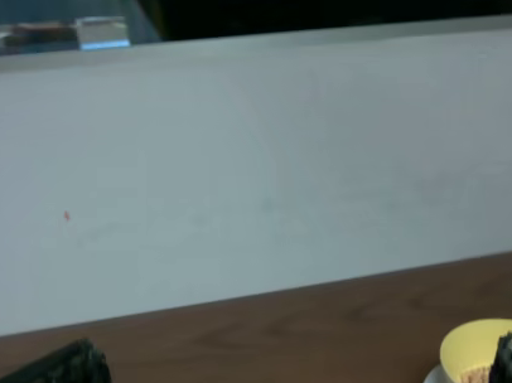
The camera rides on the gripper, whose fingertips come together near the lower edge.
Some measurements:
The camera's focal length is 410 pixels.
Would a 45 centimetres advance of the TCP along its approach vector fall short of the pale-yellow bowl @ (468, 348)? (Y/N) N
Where does the pale-yellow bowl sit laterally compared with the fingertips (cm)? 15.5 centimetres right
